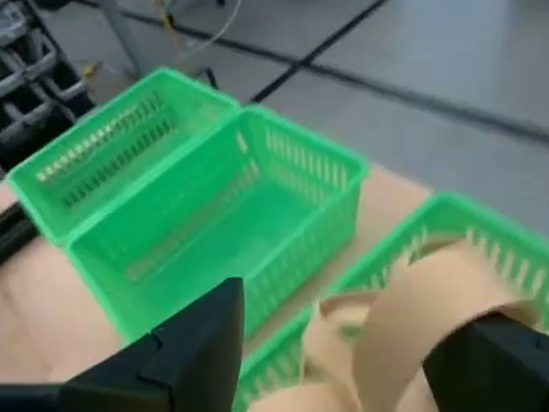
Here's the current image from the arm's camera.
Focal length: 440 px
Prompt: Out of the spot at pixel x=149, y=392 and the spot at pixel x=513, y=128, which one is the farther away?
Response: The spot at pixel x=513, y=128

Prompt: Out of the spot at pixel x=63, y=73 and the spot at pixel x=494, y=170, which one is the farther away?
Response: The spot at pixel x=63, y=73

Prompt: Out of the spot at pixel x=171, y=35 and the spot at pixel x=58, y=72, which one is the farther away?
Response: The spot at pixel x=171, y=35

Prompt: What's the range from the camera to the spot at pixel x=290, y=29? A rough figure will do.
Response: 8 ft

